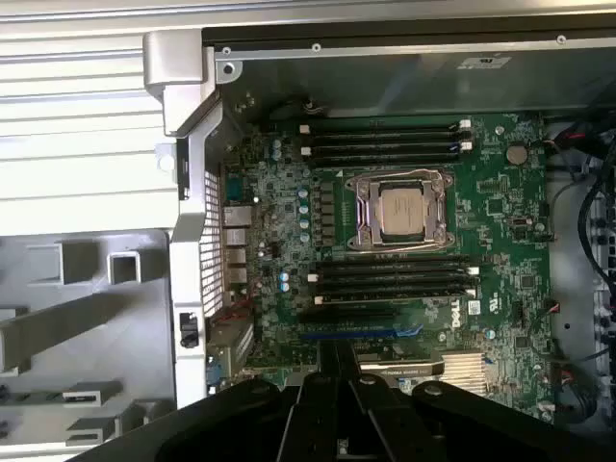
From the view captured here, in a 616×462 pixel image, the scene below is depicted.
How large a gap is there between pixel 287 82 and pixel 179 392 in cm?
21.7

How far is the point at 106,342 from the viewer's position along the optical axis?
375mm

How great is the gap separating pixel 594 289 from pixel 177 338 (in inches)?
14.70

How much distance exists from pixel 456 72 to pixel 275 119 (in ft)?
0.531

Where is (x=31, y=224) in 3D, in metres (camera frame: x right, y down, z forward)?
(-0.282, -0.011, 0.382)

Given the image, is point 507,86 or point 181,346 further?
point 507,86

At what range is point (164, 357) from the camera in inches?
14.89

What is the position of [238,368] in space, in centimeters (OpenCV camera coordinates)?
(-5.0, 9.6, 27.3)

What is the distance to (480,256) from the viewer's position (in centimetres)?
35.8

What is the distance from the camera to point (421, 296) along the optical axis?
35.5 cm

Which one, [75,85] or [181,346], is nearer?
[181,346]

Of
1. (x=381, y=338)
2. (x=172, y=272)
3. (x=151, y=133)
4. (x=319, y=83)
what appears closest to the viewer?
(x=172, y=272)

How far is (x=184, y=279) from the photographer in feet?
0.689

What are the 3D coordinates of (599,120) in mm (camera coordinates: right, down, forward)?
(272, -107, 349)

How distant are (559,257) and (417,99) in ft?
0.665

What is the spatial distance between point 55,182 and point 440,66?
14.76 inches

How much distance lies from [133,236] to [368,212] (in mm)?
233

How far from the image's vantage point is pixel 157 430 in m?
0.081

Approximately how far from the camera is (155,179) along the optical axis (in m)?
0.382

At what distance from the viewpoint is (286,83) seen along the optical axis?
0.278 meters

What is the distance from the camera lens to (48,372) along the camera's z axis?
0.374 m

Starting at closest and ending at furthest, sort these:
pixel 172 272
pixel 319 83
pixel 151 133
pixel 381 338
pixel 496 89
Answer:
pixel 172 272 < pixel 319 83 < pixel 496 89 < pixel 381 338 < pixel 151 133

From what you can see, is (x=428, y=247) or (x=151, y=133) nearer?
(x=428, y=247)
